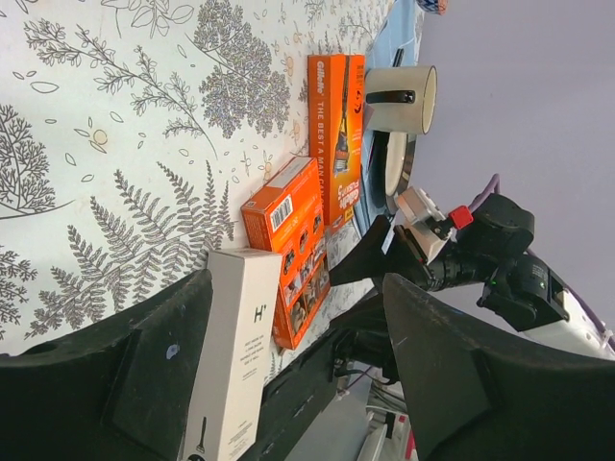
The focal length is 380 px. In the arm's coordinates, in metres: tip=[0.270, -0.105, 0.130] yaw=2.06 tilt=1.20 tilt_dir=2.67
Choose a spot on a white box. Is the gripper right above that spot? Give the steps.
White box: at (233, 365)
Spot straight below the gripper: (101, 239)
Error right in the image ≈ 0.061 m
Error up in the image ≈ -0.108 m
Image right, in the arm's axes = (cos(yaw), sin(yaw)) = (cos(2.06), sin(2.06)) = (-0.470, 0.883)
Image up, in the arm's axes = (-sin(yaw), cos(yaw)) = (-0.883, -0.470)
Move = error right × image right + error up × image up = 0.061 × (-0.470, 0.883) + (-0.108) × (-0.883, -0.470) = (0.067, 0.105) m
Target = tip + move = (0.270, -0.105) + (0.067, 0.105) = (0.337, 0.000) m
Length of the move = √(0.067² + 0.105²) = 0.125 m
Lined up (within 0.02 m)? 0.125 ≥ 0.02, so no
